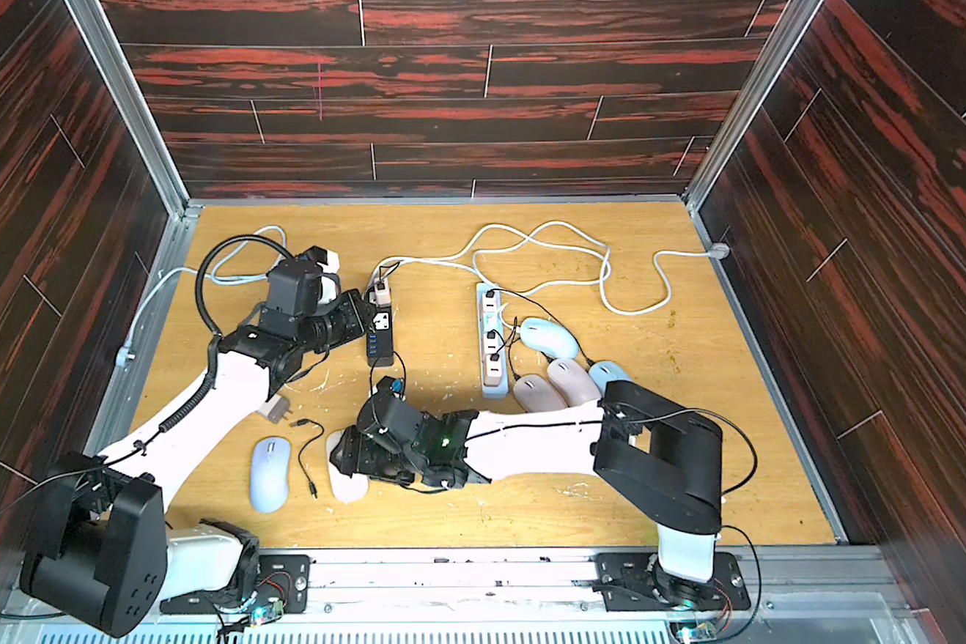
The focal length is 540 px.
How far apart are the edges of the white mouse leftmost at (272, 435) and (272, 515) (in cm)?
11.5
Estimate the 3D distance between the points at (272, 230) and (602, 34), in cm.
75.2
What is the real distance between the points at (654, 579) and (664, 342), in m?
0.41
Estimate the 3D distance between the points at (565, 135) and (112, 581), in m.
1.01
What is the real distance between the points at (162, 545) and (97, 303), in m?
0.64
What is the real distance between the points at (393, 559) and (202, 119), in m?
0.87
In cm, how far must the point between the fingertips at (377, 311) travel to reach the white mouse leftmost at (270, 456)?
27.9
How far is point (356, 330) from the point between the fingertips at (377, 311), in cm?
10.8
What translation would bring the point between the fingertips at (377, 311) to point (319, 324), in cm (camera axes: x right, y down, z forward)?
-6.7, 0.3, -13.6
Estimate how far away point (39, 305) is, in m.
0.81
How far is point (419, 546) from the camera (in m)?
0.79
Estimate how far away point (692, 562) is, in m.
0.60
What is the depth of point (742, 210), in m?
1.09
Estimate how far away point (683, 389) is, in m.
0.95
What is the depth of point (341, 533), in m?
0.80
